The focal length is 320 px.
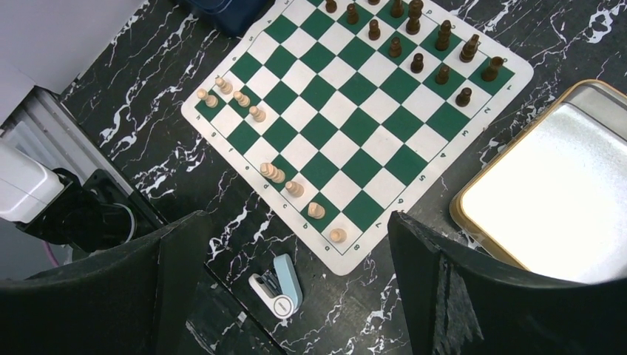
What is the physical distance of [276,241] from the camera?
1.318ft

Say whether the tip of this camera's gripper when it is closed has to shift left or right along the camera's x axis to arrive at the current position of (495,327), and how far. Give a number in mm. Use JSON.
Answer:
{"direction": "right", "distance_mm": 44}

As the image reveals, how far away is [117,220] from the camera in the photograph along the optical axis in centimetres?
41.0

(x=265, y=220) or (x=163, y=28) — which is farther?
(x=163, y=28)

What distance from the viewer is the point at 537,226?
0.338 m

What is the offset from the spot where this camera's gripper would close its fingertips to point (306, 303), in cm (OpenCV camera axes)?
(-0.1, 12.8, 23.1)

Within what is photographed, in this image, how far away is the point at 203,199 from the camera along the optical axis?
1.429 feet

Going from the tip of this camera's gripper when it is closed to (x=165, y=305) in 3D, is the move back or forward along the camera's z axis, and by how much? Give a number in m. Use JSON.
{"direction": "back", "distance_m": 0.045}

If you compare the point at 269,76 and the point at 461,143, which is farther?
the point at 269,76

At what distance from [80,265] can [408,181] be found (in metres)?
0.341

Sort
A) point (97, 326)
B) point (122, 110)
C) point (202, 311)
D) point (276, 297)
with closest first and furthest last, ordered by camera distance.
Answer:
point (97, 326)
point (276, 297)
point (202, 311)
point (122, 110)

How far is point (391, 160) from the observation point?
0.385 meters

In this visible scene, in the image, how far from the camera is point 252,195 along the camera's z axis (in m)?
0.420

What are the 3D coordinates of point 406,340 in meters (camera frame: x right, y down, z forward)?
(0.101, 0.175, 0.349)

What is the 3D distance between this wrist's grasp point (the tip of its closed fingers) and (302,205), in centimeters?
25.2

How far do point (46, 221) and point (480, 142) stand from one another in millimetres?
478

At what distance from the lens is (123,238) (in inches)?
16.59

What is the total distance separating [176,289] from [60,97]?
23.39 inches

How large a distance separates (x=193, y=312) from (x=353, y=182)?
26.6 centimetres

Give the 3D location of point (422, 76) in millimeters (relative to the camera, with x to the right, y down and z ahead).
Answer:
(134, -129, 396)

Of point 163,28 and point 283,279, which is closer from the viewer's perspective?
point 283,279

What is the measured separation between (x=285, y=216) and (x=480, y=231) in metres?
0.219

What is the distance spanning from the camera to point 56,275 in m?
0.072

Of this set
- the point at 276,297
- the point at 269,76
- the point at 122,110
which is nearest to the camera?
the point at 276,297

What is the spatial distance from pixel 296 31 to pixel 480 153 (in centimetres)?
29.1

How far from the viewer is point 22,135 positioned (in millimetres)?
535

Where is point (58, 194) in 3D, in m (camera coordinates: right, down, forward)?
(-0.264, 0.014, 0.327)
